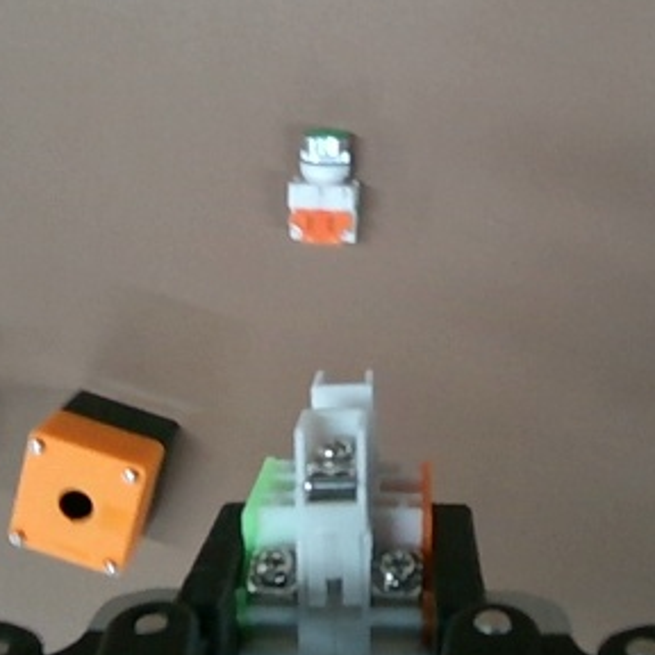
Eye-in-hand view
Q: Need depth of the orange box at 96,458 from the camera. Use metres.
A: 0.510 m
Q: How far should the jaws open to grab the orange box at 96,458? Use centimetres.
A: 7.8 cm
